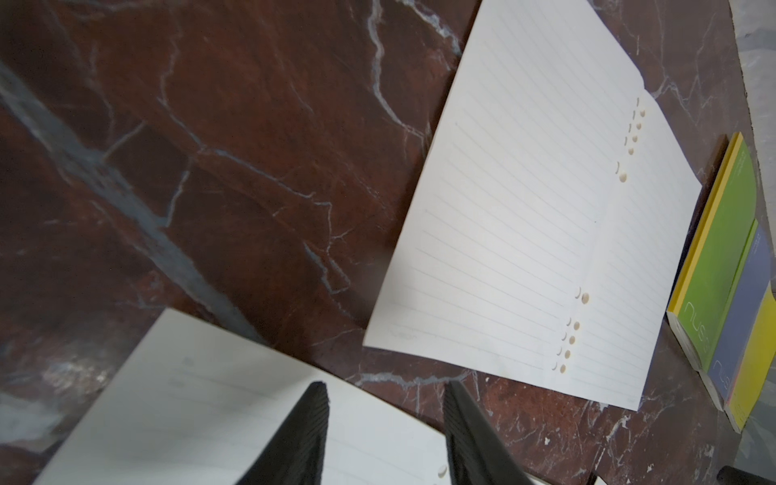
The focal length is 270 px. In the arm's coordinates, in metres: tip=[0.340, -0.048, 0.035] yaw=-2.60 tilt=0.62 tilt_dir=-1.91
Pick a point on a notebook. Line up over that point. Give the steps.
Notebook: at (526, 288)
Going straight down, the gripper lands at: (360, 363)
Gap right in the picture ≈ 0.105 m
Gap up in the picture ≈ 0.019 m
Picture right, in the arm's axes = (cos(yaw), sin(yaw)) = (cos(-2.60), sin(-2.60)) = (-0.857, -0.516)
Picture up, in the arm's axes = (-sin(yaw), cos(yaw)) = (0.516, -0.857)
Move = gap right · picture right + gap up · picture up = 0.105 · (-0.857, -0.516) + 0.019 · (0.516, -0.857) = (-0.080, -0.070) m
New position = tip + move = (0.340, -0.048) + (-0.080, -0.070) = (0.260, -0.118) m
Length of the move = √((-0.080)² + (-0.070)²) = 0.106 m
Lined up already (within 0.02 m)? 0.106 ≥ 0.02, so no
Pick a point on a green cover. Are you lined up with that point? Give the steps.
Green cover: at (701, 315)
Going straight down, the gripper lands at: (360, 363)
Gap right in the picture ≈ 0.379 m
Gap up in the picture ≈ -0.040 m, after correcting for the viewing angle (in raw pixels, the point is above the landing spot)
Picture right, in the arm's axes = (cos(yaw), sin(yaw)) = (cos(-2.60), sin(-2.60)) = (-0.857, -0.516)
Picture up, in the arm's axes = (-sin(yaw), cos(yaw)) = (0.516, -0.857)
Move = gap right · picture right + gap up · picture up = 0.379 · (-0.857, -0.516) + (-0.040) · (0.516, -0.857) = (-0.345, -0.161) m
New position = tip + move = (0.340, -0.048) + (-0.345, -0.161) = (-0.005, -0.209) m
Length of the move = √((-0.345)² + (-0.161)²) = 0.381 m
Lined up (within 0.02 m)? 0.381 ≥ 0.02, so no
